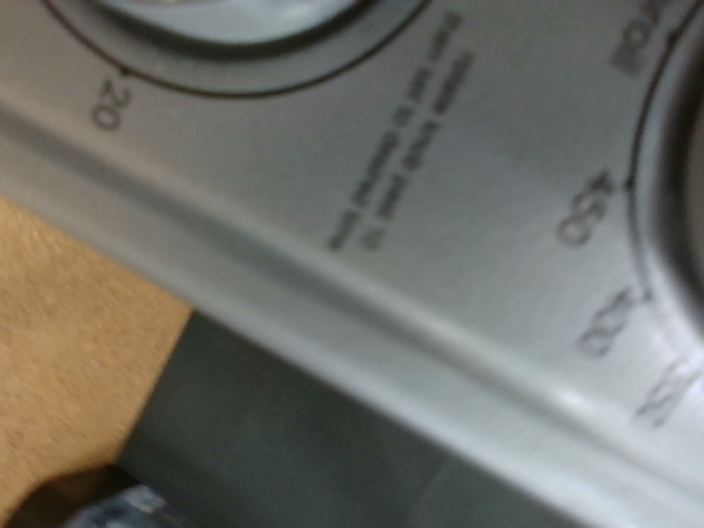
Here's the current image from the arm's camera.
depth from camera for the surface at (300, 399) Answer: 44.5 cm.
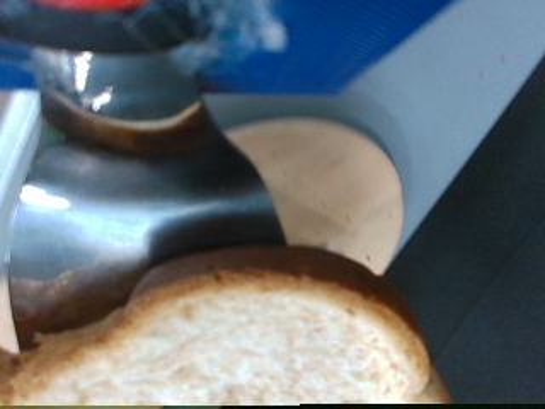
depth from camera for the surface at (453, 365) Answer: 37.8 cm.
